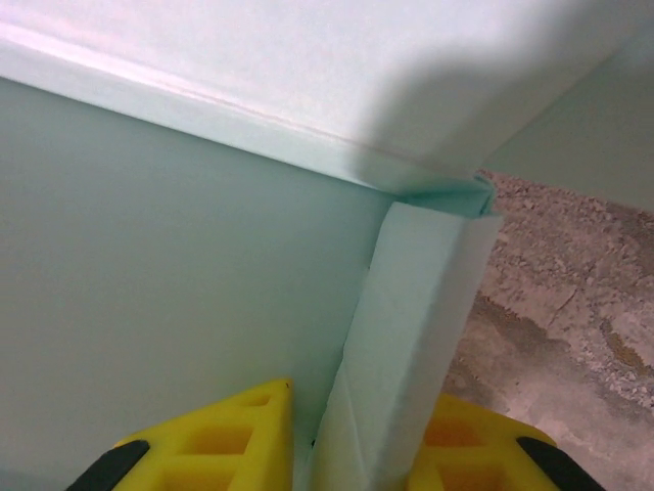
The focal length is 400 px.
[request] For this image, determine the depth of the paper box located at <409, 349>. [centimeters]
[reply] 5.2 centimeters from the camera.
[request] Estimate how far from the lens the wide panel located at <174, 256> is. [centimeters]
[reply] That's 8.5 centimeters.
[request] Compute the depth of the spot at pixel <192, 441> in camera coordinates. [centimeters]
[reply] Looks like 6.8 centimeters.
